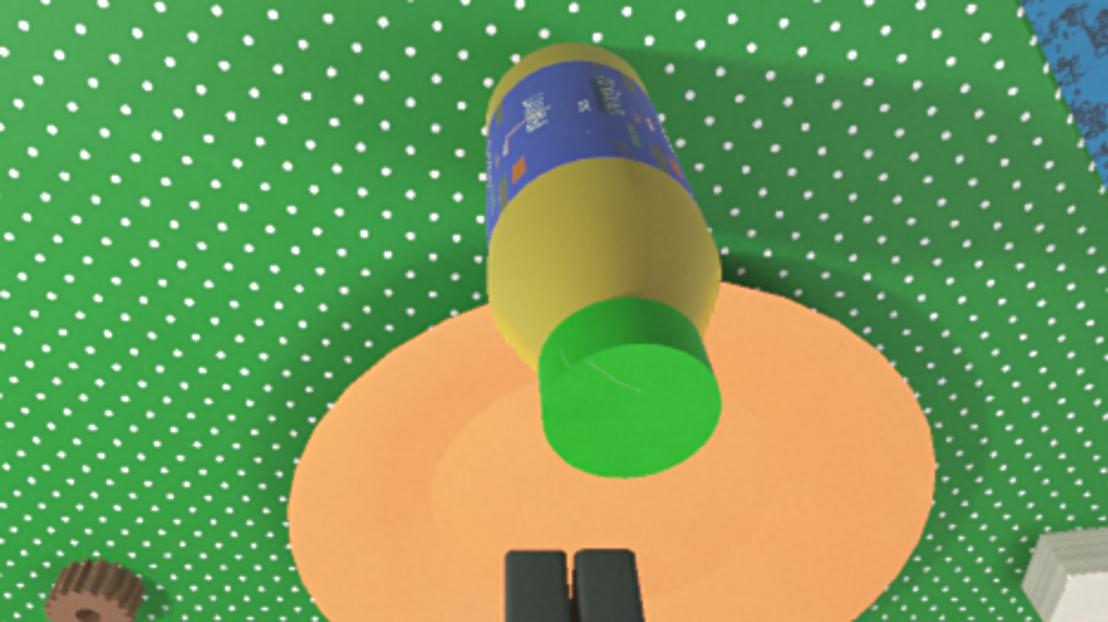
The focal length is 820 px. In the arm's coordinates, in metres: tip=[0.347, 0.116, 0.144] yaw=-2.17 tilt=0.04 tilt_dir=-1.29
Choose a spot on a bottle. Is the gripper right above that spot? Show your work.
Bottle: at (601, 264)
Spot straight below the gripper: (546, 372)
Gap right in the picture ≈ 0.008 m
Gap up in the picture ≈ 0.037 m
Picture right, in the arm's axes = (cos(yaw), sin(yaw)) = (cos(-2.17), sin(-2.17)) = (-0.564, -0.826)
Picture up, in the arm's axes = (-sin(yaw), cos(yaw)) = (0.826, -0.564)
Move = gap right × picture right + gap up × picture up = 0.008 × (-0.564, -0.826) + 0.037 × (0.826, -0.564) = (0.026, -0.027) m
Goal = tip + move = (0.347, 0.116) + (0.026, -0.027) = (0.373, 0.089) m
Distance to move = √(0.026² + (-0.027)²) = 0.037 m
Lined up (within 0.02 m)? 0.037 ≥ 0.02, so no
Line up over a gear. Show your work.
Gear: at (93, 599)
Spot straight below the gripper: (546, 372)
Gap right in the picture ≈ -0.170 m
Gap up in the picture ≈ -0.171 m
Picture right, in the arm's axes = (cos(yaw), sin(yaw)) = (cos(-2.17), sin(-2.17)) = (-0.564, -0.826)
Picture up, in the arm's axes = (-sin(yaw), cos(yaw)) = (0.826, -0.564)
Move = gap right × picture right + gap up × picture up = -0.170 × (-0.564, -0.826) + (-0.171) × (0.826, -0.564) = (-0.045, 0.237) m
Goal = tip + move = (0.347, 0.116) + (-0.045, 0.237) = (0.302, 0.353) m
Distance to move = √((-0.045)² + 0.237²) = 0.241 m
Lined up to begin with (within 0.02 m)? 0.241 ≥ 0.02, so no
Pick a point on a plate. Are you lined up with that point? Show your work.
Plate: at (701, 530)
Spot straight below the gripper: (546, 372)
Gap right in the picture ≈ 0.074 m
Gap up in the picture ≈ -0.151 m
Picture right, in the arm's axes = (cos(yaw), sin(yaw)) = (cos(-2.17), sin(-2.17)) = (-0.564, -0.826)
Picture up, in the arm's axes = (-sin(yaw), cos(yaw)) = (0.826, -0.564)
Move = gap right × picture right + gap up × picture up = 0.074 × (-0.564, -0.826) + (-0.151) × (0.826, -0.564) = (-0.166, 0.024) m
Goal = tip + move = (0.347, 0.116) + (-0.166, 0.024) = (0.181, 0.140) m
Distance to move = √((-0.166)² + 0.024²) = 0.168 m
Lined up (within 0.02 m)? 0.168 ≥ 0.02, so no
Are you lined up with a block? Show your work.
Block: at (1085, 575)
Spot straight below the gripper: (546, 372)
Gap right in the picture ≈ 0.230 m
Gap up in the picture ≈ -0.163 m
Picture right, in the arm's axes = (cos(yaw), sin(yaw)) = (cos(-2.17), sin(-2.17)) = (-0.564, -0.826)
Picture up, in the arm's axes = (-sin(yaw), cos(yaw)) = (0.826, -0.564)
Move = gap right × picture right + gap up × picture up = 0.230 × (-0.564, -0.826) + (-0.163) × (0.826, -0.564) = (-0.264, -0.098) m
Goal = tip + move = (0.347, 0.116) + (-0.264, -0.098) = (0.083, 0.018) m
Distance to move = √((-0.264)² + (-0.098)²) = 0.282 m
Lined up (within 0.02 m)? 0.282 ≥ 0.02, so no
